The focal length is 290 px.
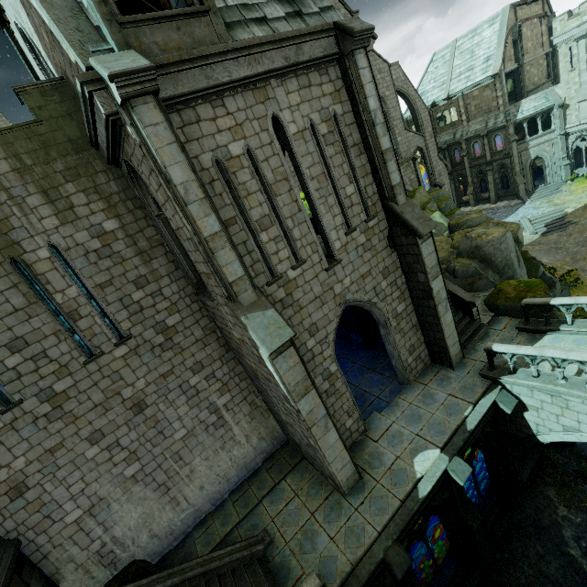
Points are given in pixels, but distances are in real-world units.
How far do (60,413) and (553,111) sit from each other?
5003 cm

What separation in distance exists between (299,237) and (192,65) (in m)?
4.81

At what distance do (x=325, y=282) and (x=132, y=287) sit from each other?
20.8 ft

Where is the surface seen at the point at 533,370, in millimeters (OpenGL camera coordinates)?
(7987, -2550, -9773)

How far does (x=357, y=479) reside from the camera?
973 cm

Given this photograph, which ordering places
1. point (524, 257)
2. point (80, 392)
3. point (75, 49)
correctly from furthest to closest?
point (524, 257) → point (80, 392) → point (75, 49)

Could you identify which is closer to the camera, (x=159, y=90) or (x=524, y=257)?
(x=159, y=90)

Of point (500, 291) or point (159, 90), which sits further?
point (500, 291)

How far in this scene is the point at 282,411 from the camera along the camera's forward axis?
10.0 metres

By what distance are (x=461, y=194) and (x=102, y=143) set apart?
46542mm

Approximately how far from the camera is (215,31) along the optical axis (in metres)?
6.89

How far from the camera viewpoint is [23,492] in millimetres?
8500

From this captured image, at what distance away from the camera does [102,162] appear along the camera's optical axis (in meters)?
8.95

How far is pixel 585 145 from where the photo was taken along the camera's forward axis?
108 feet

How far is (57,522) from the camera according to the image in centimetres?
888

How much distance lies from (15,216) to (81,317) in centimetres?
321

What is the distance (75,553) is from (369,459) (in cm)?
972

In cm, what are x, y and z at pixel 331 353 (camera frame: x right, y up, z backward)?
(130, -205, -1001)

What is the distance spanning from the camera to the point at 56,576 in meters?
8.84

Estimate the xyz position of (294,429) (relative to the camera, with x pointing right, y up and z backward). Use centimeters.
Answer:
(5, -466, -1003)

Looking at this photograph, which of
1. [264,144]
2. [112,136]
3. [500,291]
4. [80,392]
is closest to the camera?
[112,136]

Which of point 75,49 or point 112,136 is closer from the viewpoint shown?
point 75,49

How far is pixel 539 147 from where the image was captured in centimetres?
3456
